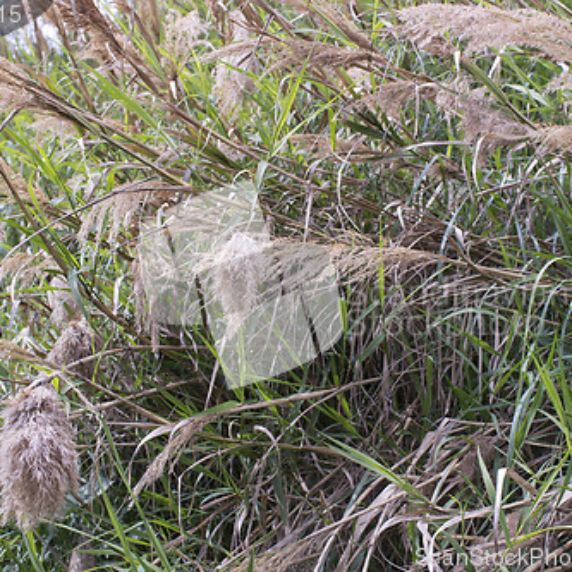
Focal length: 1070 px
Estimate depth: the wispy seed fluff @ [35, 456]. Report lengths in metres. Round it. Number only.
2.1

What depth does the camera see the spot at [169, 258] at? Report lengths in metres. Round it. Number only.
3.0

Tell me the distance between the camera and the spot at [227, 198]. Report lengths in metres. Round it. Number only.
3.0

